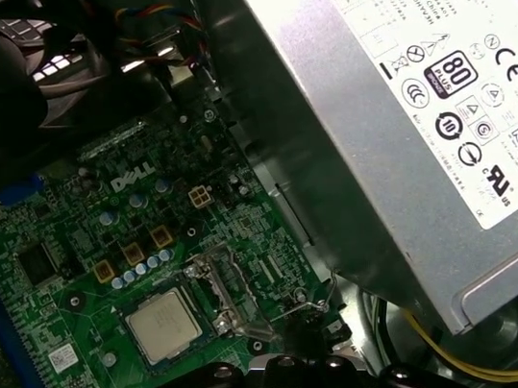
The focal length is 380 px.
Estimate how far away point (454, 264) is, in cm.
8.6
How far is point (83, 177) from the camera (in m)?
0.221
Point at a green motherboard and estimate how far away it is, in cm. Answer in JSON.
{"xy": [152, 263], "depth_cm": 21.1}
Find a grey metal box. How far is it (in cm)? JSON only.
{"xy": [379, 206], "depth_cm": 8.7}
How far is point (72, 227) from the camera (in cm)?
21.9
